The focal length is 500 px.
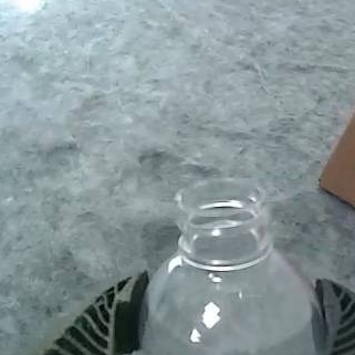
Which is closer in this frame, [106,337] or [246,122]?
[106,337]

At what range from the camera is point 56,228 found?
9.19 inches

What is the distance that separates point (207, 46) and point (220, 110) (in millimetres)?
58

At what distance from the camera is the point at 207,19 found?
0.342 metres

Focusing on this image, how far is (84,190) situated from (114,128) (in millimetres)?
42

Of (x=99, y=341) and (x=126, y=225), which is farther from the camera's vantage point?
(x=126, y=225)

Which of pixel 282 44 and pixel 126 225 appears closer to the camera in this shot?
pixel 126 225

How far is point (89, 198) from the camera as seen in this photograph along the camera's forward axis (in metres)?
0.244

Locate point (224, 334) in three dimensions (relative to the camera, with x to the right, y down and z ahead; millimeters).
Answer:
(10, 35, 109)

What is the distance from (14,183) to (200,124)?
10.1 cm

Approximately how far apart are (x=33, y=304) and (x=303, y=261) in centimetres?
12.2

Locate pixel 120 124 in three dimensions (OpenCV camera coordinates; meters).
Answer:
(-0.031, -0.029, 0.273)

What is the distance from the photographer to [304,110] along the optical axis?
29.8 centimetres

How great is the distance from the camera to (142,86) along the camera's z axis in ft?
0.961

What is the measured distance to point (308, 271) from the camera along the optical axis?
23.1 cm

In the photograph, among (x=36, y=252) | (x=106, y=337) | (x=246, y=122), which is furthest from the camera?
(x=246, y=122)

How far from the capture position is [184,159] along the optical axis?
26.3cm

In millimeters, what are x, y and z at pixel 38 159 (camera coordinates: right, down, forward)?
(-69, -9, 256)

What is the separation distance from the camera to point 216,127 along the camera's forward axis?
11.04 inches

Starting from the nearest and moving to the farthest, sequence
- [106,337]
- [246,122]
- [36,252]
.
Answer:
[106,337]
[36,252]
[246,122]

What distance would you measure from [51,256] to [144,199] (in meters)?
0.050

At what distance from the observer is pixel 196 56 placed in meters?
0.316

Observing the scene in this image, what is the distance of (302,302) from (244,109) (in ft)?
0.631
